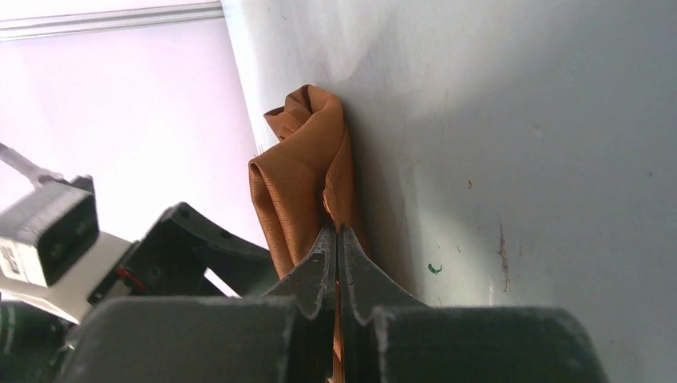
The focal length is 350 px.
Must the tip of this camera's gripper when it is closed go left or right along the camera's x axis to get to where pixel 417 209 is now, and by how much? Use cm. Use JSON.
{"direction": "right", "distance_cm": 3.5}

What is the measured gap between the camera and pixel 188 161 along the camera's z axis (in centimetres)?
87.3

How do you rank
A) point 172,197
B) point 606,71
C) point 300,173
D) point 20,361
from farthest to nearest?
point 172,197 > point 20,361 > point 300,173 > point 606,71

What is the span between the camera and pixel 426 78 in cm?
12.1

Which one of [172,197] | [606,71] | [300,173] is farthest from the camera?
[172,197]

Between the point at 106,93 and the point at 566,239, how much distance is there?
978 millimetres

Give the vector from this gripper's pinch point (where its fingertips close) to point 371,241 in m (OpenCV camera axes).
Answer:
(0.021, 0.014, 0.067)

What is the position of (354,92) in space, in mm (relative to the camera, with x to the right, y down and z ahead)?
(7, -53, 185)

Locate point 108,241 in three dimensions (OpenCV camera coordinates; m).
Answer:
(-0.148, 0.031, 0.216)

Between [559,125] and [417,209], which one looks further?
[417,209]

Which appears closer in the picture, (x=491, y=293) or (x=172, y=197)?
(x=491, y=293)

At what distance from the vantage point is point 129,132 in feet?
2.715

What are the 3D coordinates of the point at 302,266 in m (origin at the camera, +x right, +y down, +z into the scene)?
(-0.011, 0.021, 0.098)

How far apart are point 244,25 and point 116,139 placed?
50.9 cm

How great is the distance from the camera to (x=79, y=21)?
76.9 cm

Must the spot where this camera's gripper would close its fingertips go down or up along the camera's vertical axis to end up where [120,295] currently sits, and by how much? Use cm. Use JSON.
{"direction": "down", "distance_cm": 4.2}

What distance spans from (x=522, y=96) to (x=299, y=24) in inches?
8.16

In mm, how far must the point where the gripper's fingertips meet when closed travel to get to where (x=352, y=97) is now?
80

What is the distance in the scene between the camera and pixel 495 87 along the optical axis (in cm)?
9.3

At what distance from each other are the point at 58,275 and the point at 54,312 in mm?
21

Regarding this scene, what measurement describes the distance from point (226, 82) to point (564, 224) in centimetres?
92.7

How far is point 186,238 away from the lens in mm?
244

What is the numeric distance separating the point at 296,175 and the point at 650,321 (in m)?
0.117

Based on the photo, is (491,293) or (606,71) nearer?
(606,71)

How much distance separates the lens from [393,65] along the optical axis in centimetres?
14.0

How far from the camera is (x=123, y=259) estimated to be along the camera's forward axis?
0.208 meters

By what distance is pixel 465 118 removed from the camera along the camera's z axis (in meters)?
0.108
